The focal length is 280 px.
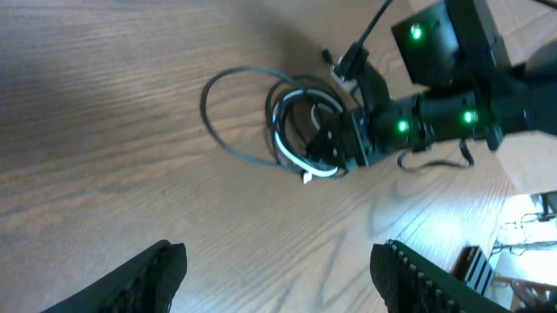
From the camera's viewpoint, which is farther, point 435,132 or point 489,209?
point 489,209

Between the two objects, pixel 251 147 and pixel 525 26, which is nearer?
pixel 251 147

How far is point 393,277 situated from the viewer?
90 mm

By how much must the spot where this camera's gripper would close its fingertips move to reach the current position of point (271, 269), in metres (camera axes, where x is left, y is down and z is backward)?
(0.009, 0.095, -0.228)

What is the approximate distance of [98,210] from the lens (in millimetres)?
251

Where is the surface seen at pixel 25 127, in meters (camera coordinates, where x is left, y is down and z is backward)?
(0.219, -0.025, -0.240)

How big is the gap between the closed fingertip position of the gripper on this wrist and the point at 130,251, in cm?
21.5

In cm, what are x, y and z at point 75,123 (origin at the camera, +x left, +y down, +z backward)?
(19.1, -3.2, -26.1)

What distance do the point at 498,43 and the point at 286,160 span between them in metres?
0.248

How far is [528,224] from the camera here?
2.289 metres

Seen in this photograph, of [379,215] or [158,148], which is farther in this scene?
[379,215]

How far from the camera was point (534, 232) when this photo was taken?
7.530 ft

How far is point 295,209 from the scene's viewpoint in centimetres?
36.5

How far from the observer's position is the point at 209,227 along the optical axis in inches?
11.79

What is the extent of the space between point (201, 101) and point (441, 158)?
525mm

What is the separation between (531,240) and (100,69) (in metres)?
3.018

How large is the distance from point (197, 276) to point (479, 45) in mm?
319

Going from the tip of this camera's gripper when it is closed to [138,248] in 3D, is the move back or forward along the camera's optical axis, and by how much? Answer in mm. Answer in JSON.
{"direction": "forward", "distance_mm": 163}

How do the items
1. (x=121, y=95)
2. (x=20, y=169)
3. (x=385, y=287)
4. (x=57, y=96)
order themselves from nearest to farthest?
(x=385, y=287), (x=20, y=169), (x=57, y=96), (x=121, y=95)

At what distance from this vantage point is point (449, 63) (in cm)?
23.2

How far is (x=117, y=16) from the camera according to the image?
0.313 meters

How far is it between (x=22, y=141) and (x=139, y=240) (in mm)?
128

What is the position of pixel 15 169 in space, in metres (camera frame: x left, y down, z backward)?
(0.216, 0.011, -0.228)

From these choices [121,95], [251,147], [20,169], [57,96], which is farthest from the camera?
[251,147]

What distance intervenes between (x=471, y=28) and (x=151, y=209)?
31.7 cm

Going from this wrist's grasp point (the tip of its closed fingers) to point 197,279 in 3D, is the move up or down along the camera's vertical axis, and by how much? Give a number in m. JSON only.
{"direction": "down", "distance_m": 0.087}

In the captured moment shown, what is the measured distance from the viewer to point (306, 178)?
0.384 metres
